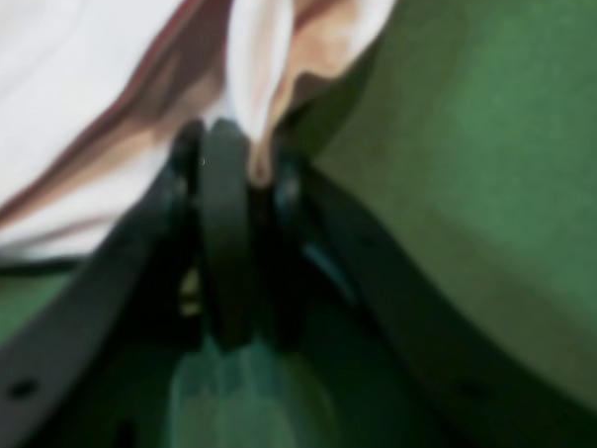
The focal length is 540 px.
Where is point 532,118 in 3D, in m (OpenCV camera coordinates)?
(0.048, -0.022, 0.116)

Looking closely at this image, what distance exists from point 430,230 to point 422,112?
0.03m

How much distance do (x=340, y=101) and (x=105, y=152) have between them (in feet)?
0.17

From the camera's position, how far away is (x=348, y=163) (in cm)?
11.7

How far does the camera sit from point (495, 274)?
0.12 meters

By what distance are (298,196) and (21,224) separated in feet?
0.20

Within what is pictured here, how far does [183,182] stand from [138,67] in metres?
0.03

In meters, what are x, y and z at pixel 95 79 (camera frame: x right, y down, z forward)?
(-0.043, -0.030, 0.109)

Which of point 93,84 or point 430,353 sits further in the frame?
point 93,84

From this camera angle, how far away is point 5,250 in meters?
0.11

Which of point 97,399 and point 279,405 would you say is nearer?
point 97,399

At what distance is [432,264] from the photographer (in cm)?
11.6

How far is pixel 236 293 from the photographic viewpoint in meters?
0.10

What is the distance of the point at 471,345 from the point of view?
0.07 m

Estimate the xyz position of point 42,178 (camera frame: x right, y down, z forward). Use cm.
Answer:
(-5.3, -0.9, 10.8)

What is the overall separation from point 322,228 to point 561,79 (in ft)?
0.22

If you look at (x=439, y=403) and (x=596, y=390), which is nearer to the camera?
(x=439, y=403)

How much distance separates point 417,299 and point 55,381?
0.151 ft

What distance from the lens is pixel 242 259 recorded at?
9.3cm

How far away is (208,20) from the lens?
0.11 meters

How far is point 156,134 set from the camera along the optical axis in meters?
0.11
